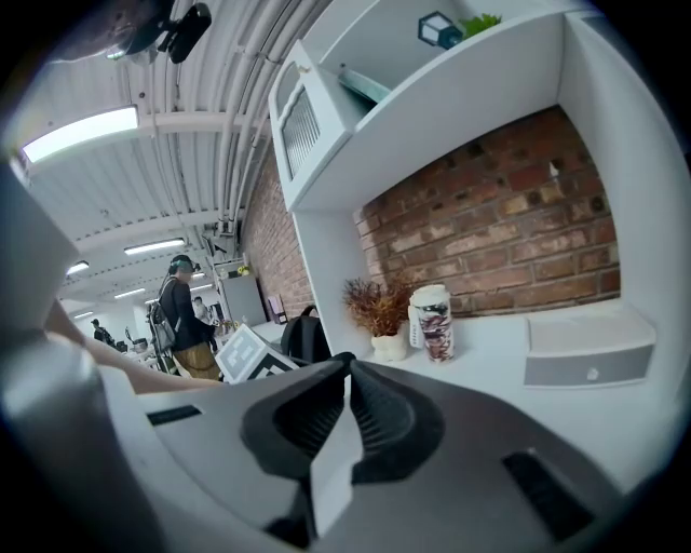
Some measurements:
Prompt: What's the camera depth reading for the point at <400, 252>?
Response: about 55.7 cm

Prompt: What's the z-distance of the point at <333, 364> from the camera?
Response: about 9.9 cm

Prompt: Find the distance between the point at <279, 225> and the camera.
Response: about 132.8 cm

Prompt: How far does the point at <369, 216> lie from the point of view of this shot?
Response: about 61.9 cm

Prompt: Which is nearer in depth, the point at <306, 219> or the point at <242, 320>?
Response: the point at <306, 219>

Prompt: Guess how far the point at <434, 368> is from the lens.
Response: about 33.2 cm

